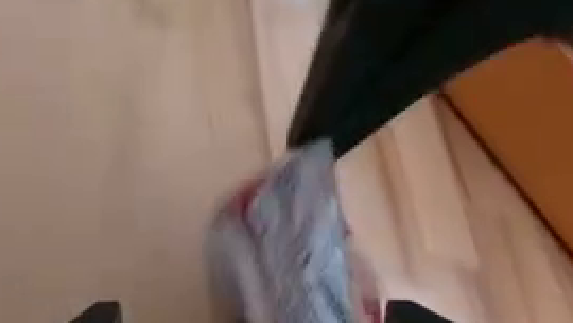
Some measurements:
### Estimate depth: the surface at (281,75). Answer in millimetres. Number only.
360

### Ranking the surface at (302,35) and the surface at (404,13) by distance from the camera, which comes out farther?
surface at (302,35)

### depth from camera for the surface at (126,132)
Answer in millimetres. Number only.
260

